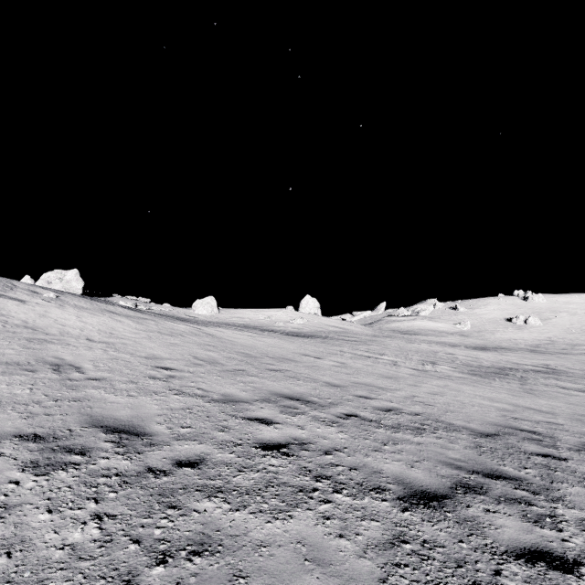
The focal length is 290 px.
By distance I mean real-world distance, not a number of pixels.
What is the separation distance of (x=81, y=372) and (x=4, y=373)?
52.3 inches

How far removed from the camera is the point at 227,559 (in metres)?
2.41

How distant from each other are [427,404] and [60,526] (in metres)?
9.08

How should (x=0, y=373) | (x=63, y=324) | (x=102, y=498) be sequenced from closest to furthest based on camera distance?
(x=102, y=498) → (x=0, y=373) → (x=63, y=324)

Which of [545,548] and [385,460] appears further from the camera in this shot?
[385,460]

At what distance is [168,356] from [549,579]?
9666 millimetres

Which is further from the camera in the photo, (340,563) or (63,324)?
(63,324)

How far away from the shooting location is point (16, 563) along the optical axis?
7.04 ft

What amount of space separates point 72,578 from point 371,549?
242cm

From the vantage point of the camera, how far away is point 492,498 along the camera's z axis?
394cm

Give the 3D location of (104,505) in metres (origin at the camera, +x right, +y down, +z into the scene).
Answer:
(-1.83, 2.08, 2.84)

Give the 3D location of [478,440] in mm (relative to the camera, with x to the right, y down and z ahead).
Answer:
(4042, 3208, 6355)

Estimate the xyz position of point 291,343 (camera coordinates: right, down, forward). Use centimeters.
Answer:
(-9, 333, 1917)

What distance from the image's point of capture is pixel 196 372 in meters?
8.52

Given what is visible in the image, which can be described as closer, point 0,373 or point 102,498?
point 102,498

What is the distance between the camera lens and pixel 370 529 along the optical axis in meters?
3.01

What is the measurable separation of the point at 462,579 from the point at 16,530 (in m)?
3.77

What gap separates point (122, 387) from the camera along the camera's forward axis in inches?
250

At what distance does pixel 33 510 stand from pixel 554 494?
6.48 metres

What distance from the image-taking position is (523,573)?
2664 millimetres

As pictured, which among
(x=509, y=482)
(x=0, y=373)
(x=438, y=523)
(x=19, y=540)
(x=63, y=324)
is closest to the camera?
(x=19, y=540)

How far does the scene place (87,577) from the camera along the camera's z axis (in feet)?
6.92

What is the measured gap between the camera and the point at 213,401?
6309 millimetres
